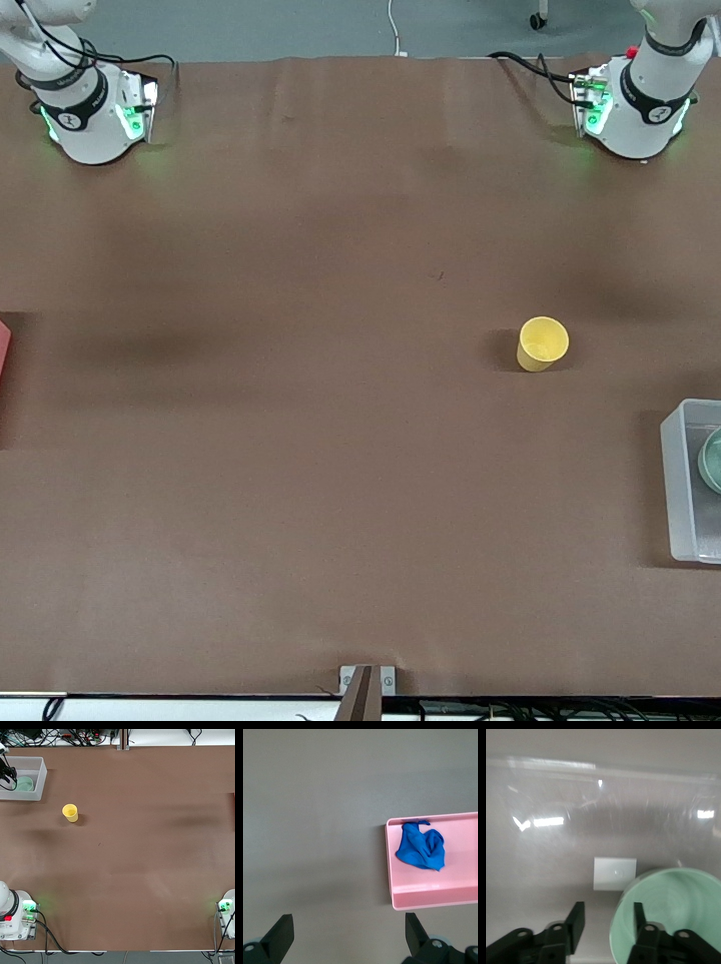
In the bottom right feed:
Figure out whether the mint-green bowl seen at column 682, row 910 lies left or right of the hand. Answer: Right
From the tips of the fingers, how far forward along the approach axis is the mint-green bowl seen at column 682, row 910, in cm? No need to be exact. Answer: 6 centimeters
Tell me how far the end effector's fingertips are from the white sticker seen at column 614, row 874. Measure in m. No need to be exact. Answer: 0.06 meters
